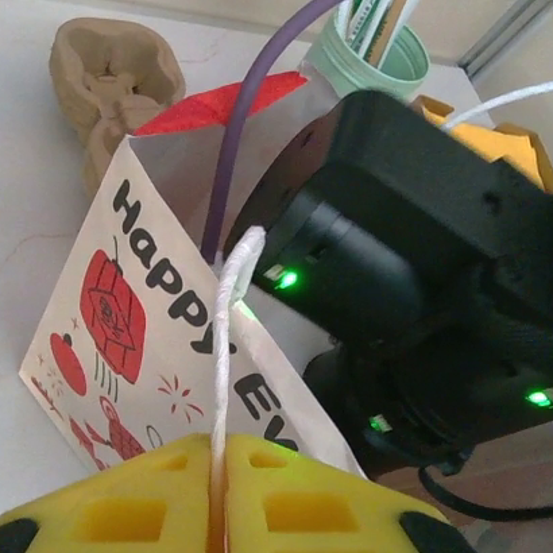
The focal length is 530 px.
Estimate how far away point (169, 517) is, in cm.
6.7
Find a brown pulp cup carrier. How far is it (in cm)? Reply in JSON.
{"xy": [115, 69], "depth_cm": 48.9}
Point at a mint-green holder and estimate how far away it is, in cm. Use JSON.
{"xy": [331, 54], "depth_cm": 46.7}
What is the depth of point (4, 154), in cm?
45.6
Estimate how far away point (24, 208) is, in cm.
44.0
